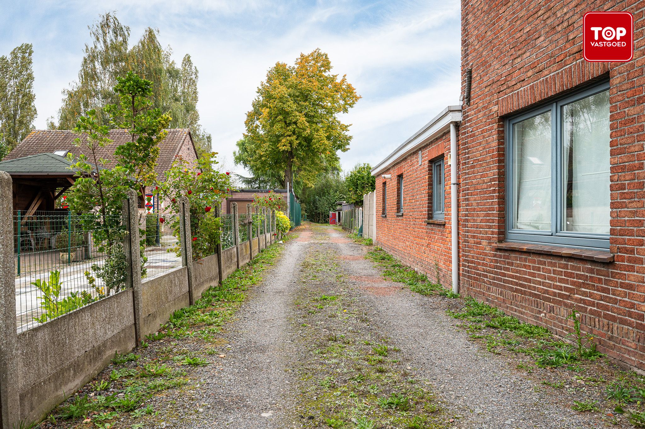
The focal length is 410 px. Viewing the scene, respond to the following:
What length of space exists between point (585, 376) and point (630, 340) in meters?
0.50

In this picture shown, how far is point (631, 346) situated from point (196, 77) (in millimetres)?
37004

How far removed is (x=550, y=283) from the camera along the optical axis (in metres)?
4.73

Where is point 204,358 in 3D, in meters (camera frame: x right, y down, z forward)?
(-1.24, 1.52, 4.35)

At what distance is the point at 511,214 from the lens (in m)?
5.85

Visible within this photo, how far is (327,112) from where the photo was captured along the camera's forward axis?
1335 inches

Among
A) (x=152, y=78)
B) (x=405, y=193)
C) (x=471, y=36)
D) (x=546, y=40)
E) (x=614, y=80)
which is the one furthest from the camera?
(x=152, y=78)

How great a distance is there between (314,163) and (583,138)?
98.1 feet

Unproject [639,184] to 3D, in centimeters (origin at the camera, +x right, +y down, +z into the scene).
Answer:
(276, -26, 359)

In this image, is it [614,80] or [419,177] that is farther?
[419,177]

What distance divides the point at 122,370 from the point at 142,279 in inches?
51.3

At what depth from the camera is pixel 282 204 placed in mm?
28906

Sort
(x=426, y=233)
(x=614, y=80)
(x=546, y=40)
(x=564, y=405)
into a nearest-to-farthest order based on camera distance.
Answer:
(x=564, y=405) < (x=614, y=80) < (x=546, y=40) < (x=426, y=233)

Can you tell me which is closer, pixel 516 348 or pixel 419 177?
pixel 516 348

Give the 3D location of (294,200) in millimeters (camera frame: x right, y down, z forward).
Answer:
(-2420, -1258, 35875)

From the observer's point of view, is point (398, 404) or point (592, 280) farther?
point (592, 280)

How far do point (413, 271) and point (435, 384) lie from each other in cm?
650

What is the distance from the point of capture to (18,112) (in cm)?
3338

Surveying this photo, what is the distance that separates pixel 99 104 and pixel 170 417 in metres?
31.8

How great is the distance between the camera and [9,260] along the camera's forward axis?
2732mm

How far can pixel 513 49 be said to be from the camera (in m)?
5.48

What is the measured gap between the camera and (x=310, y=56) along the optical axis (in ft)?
110

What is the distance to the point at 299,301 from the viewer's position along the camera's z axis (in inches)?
276
